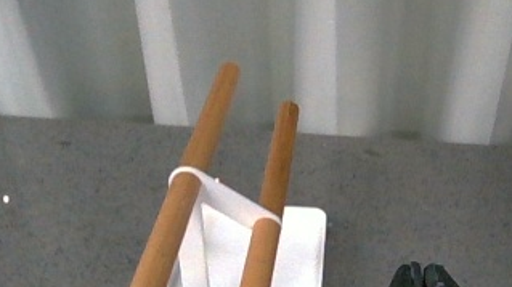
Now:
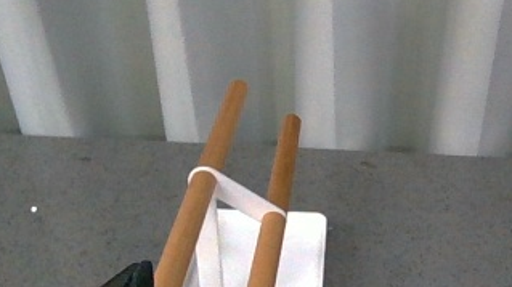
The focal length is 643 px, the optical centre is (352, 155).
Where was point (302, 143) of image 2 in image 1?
[301, 128]
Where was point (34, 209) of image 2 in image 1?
[6, 199]
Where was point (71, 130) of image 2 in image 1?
[50, 110]
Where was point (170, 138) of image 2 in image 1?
[158, 121]
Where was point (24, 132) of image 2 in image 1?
[0, 112]
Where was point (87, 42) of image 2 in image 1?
[66, 16]
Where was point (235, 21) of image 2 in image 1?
out of view
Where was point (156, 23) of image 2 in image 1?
out of view
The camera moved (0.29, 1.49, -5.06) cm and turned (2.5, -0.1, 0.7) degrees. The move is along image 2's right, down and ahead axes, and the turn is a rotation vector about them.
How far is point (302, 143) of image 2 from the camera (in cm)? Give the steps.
Same point in image 1: (301, 128)
Lens distortion: small
Without the rotation = (301, 128) rotated by (-2.5, 0.1, -0.7) degrees = (302, 157)
Shift in y = 157 - 143 = 14 px
Pixels from centre = 157 - 155 = 2 px
Depth = (focal length * move down - pixels from centre * move ahead) / shift = (643 * 1.49 - 2 * (-5.06)) / 14 = (958.07 - (-10.12)) / 14 = 968.19 / 14 = 69.2 cm
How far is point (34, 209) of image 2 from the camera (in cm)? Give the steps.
Same point in image 1: (6, 199)
Lens distortion: small
Without the rotation = (6, 199) rotated by (-2.5, 0.1, -0.7) degrees = (7, 231)
Shift in x = 7 - 34 = -27 px
Pixels from centre = 7 - 352 = -345 px
Depth = (focal length * move right - pixels from centre * move ahead) / shift = (643 * 0.29 - (-345) * (-5.06)) / (-27) = (186.47 - 1745.7) / (-27) = -1559.23 / (-27) = 57.7 cm
